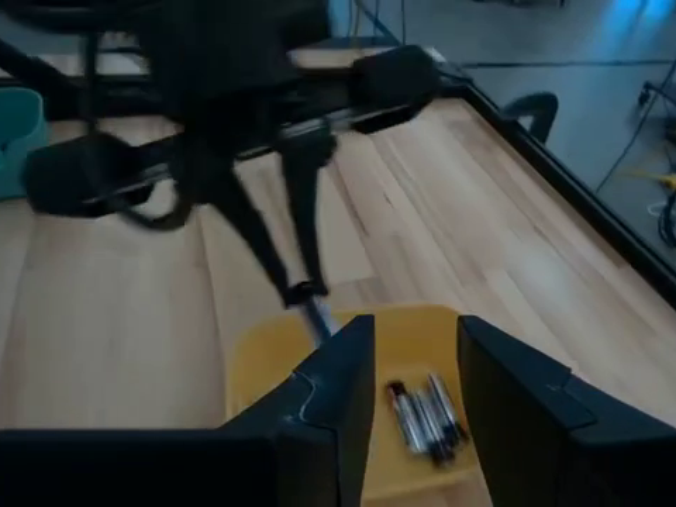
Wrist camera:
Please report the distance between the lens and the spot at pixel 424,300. It's roughly 38 cm from the lens.
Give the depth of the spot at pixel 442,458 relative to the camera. Its depth is about 28 cm.
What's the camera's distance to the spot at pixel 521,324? 37 cm.
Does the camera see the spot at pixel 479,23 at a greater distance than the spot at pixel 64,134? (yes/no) yes
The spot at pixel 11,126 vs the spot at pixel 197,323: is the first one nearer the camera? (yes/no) no
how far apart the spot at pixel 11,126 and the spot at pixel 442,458 The distance is about 50 cm.
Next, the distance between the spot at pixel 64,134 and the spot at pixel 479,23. 383 cm or so.
